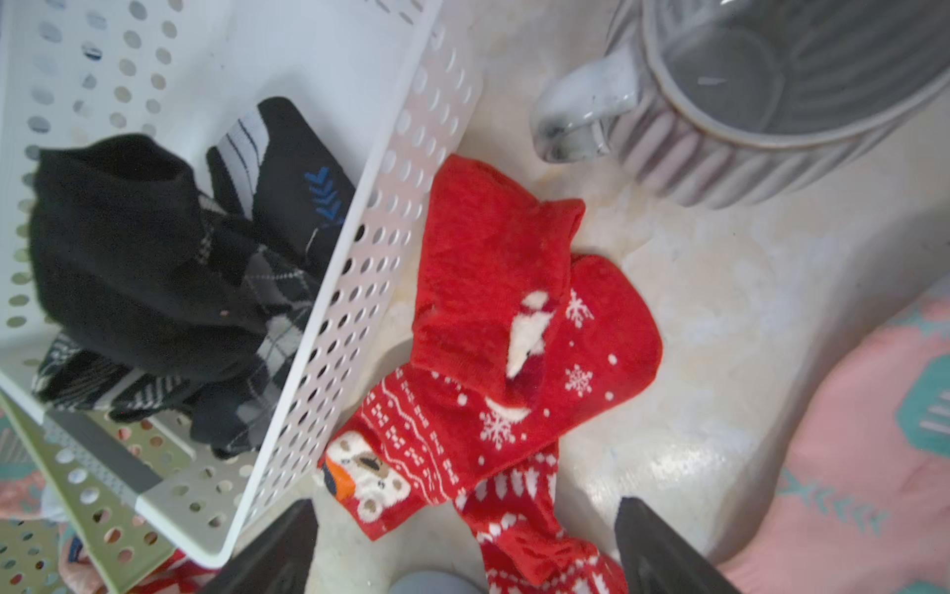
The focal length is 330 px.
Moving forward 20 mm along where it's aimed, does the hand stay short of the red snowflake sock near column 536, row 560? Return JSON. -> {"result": true}
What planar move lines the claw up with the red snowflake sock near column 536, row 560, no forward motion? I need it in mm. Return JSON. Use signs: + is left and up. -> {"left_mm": -37, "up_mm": -109}
